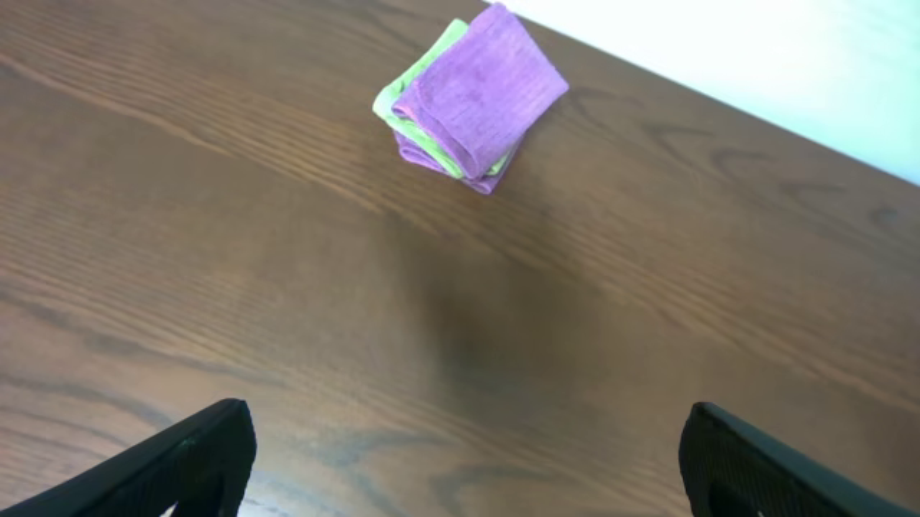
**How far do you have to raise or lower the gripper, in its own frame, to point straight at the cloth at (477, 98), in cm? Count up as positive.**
1.5

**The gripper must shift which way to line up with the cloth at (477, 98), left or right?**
right

